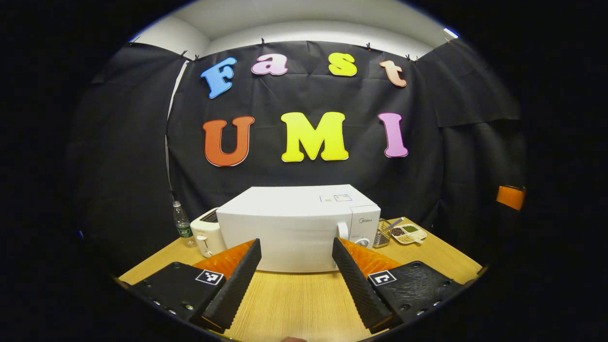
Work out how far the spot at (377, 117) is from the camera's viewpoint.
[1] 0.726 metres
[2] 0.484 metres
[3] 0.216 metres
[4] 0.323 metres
1

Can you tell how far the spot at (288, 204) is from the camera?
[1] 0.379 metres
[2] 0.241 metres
1

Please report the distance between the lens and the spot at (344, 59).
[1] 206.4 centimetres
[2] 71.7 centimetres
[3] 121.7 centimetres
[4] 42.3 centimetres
2

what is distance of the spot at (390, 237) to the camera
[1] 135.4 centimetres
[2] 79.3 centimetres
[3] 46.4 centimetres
3

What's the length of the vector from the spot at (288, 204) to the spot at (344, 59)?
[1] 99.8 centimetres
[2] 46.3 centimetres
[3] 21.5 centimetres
1

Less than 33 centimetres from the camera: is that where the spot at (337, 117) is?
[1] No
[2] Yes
1

